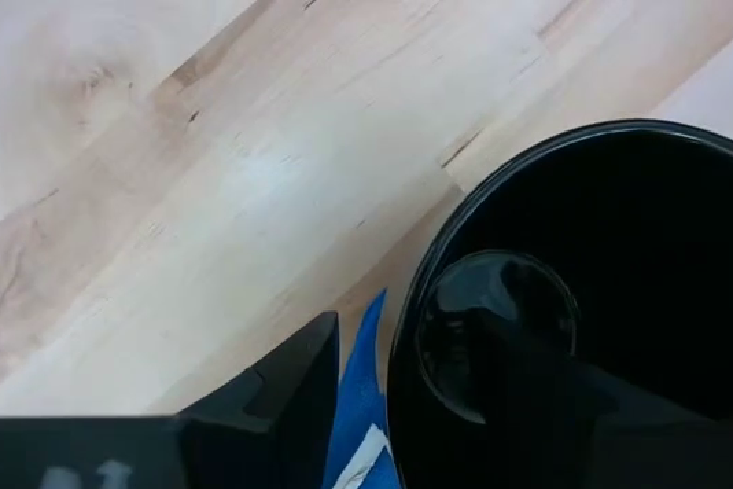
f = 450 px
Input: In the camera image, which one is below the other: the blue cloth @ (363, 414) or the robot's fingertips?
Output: In the camera image, the blue cloth @ (363, 414) is below the robot's fingertips.
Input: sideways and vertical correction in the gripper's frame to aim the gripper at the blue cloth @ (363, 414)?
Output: It's 0.9 cm left and 6.2 cm down.
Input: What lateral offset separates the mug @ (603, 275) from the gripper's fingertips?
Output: 7.8 cm right, roughly.
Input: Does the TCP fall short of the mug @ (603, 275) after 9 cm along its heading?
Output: no
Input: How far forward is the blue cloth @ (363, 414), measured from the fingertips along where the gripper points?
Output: Looks like 4.3 cm.
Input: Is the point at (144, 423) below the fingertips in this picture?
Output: Yes.
